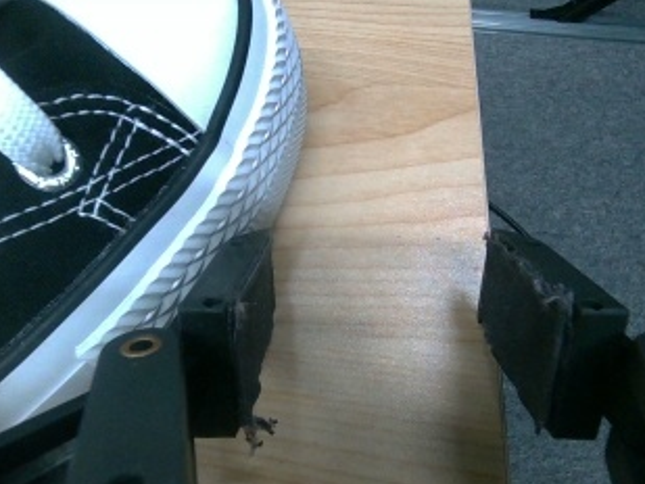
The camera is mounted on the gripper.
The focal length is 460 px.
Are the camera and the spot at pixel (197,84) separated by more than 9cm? Yes.
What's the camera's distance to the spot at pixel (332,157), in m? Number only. 0.139
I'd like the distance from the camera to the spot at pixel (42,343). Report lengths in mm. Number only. 79
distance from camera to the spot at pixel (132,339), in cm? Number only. 6.5
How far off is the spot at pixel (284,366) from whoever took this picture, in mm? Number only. 108
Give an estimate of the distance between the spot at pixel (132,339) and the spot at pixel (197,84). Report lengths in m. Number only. 0.089
